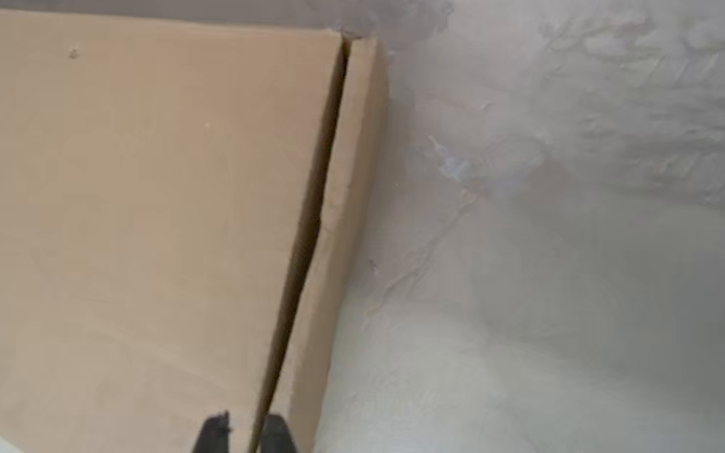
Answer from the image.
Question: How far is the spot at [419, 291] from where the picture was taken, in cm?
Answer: around 20.0 cm

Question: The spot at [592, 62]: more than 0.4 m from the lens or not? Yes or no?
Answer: no

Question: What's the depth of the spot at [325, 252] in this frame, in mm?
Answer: around 157 mm

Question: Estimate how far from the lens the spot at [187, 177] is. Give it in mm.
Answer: around 164 mm

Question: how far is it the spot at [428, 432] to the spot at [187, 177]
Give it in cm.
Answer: around 12.0 cm

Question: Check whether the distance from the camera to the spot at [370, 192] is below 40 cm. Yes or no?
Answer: yes

